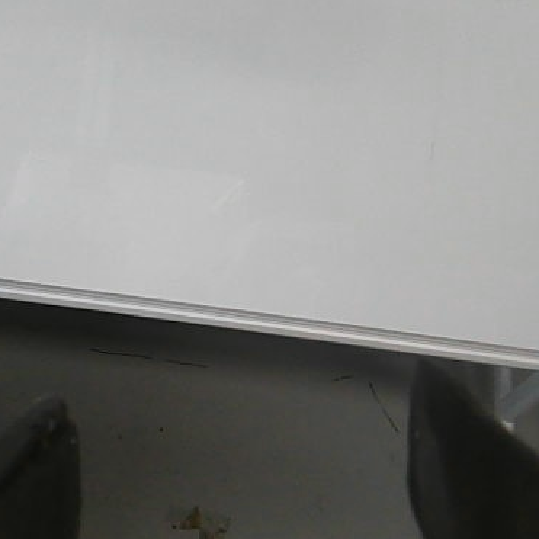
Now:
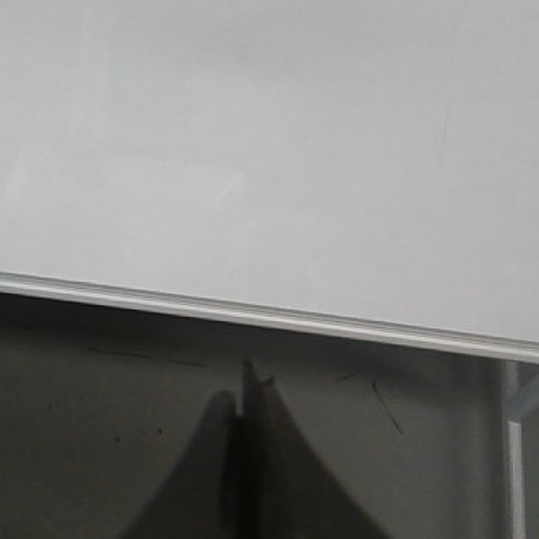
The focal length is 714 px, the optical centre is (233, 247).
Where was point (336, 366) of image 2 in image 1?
[333, 367]
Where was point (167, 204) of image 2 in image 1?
[173, 216]
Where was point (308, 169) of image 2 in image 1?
[306, 184]
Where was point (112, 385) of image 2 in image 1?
[114, 385]
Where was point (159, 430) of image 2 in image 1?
[160, 429]
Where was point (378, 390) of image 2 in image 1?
[375, 390]
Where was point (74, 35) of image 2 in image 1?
[86, 59]
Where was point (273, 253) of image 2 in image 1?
[273, 263]
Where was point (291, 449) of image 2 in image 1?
on the gripper
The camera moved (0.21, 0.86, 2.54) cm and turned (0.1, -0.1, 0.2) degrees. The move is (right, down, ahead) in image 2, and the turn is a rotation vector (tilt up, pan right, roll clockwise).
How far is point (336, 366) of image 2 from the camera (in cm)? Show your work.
Same point in image 1: (333, 367)
Lens distortion: small
With the camera's turn undone = (333, 367) rotated by (-0.1, 0.1, -0.2) degrees = (335, 368)
Shift in y = 368 - 366 = 2 px, too small to triangulate
Depth by eye ≈ 121.0 cm
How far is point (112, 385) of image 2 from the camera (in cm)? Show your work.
Same point in image 1: (114, 385)
Lens distortion: small
With the camera's turn undone = (114, 385) rotated by (-0.1, 0.1, -0.2) degrees = (116, 387)
Shift in x = 116 - 112 = 4 px, too small to triangulate
Depth by eye ≈ 119.4 cm
